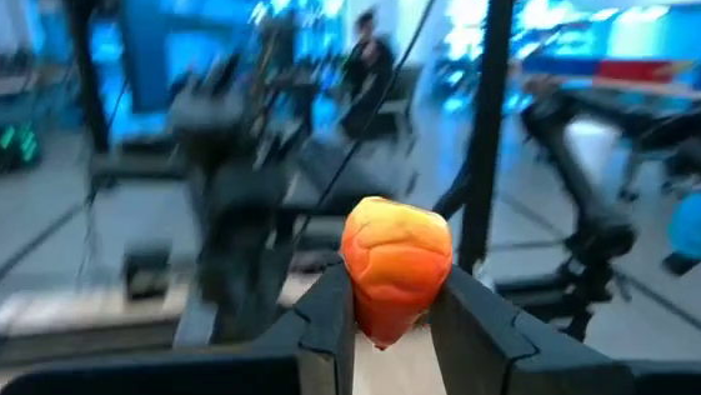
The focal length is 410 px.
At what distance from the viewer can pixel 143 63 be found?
86.4 cm

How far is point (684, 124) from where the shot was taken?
1.619 ft

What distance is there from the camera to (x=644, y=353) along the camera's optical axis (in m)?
1.759

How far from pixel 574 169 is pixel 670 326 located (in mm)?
1835

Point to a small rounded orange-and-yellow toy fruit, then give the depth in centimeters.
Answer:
(394,260), 8.8 centimeters

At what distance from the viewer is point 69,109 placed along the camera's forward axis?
15.713 ft

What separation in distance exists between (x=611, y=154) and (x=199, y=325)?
12.514 feet

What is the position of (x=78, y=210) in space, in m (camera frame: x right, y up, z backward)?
(-2.177, -0.105, -3.231)

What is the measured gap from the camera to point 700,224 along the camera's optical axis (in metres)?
0.486

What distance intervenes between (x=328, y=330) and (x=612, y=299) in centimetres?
79.5

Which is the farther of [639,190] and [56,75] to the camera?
[56,75]

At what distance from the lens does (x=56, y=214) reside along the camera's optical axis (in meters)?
3.169

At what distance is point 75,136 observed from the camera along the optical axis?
5228 mm

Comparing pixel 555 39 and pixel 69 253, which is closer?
pixel 69 253

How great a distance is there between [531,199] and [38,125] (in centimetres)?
511.8

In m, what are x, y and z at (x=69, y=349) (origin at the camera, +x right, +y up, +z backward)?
(-0.387, -0.209, -0.552)

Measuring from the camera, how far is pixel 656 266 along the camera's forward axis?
241.1 centimetres
